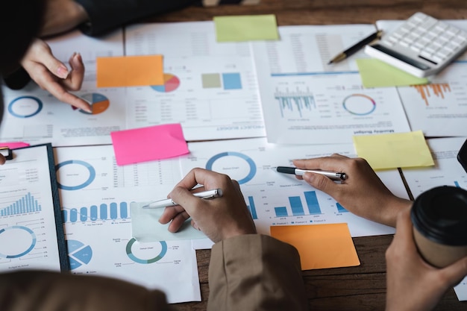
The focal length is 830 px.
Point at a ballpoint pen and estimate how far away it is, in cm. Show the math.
Location: (197, 195)
Edge pixels: (142, 207), (221, 191)
Size in the image = sqrt((221 - 142)^2 + (207 - 191)^2) = 81 px
Actual size: about 11.4 cm
Depth = focal length * actual size / size in the image = 830 * 11.4 / 81 = 116.8 cm
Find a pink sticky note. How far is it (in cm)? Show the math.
Location: (148, 144)
Edge pixels: (113, 148), (184, 139)
Size in the image = sqrt((184 - 113)^2 + (148 - 139)^2) = 72 px
Actual size: about 11.3 cm
Depth = focal length * actual size / size in the image = 830 * 11.3 / 72 = 130.3 cm
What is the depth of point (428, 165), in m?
1.32
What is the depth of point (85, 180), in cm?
126.5
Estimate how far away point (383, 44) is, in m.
1.50
